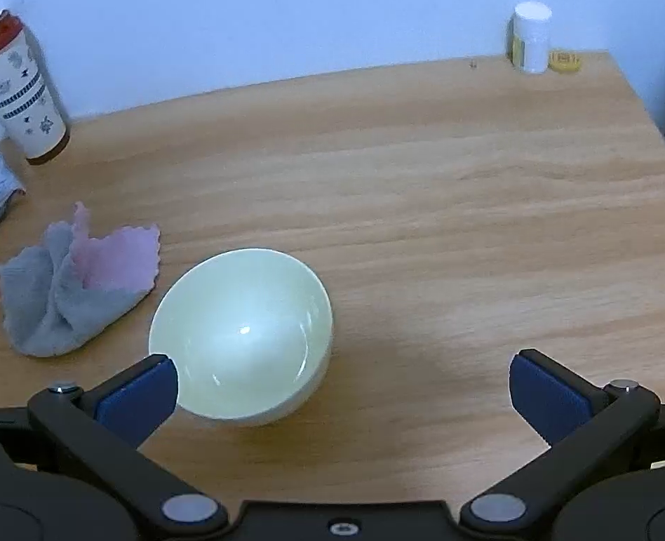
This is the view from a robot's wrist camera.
### depth from camera for the surface at (198, 379)
I need it in centimetres. Digits only.
31.5

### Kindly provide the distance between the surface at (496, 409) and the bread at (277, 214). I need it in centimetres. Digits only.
no bread in this image

### Depth comparison between the surface at (510, 45) and the pale green bowl: which is farther?
surface at (510, 45)

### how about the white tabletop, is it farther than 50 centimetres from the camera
not in view

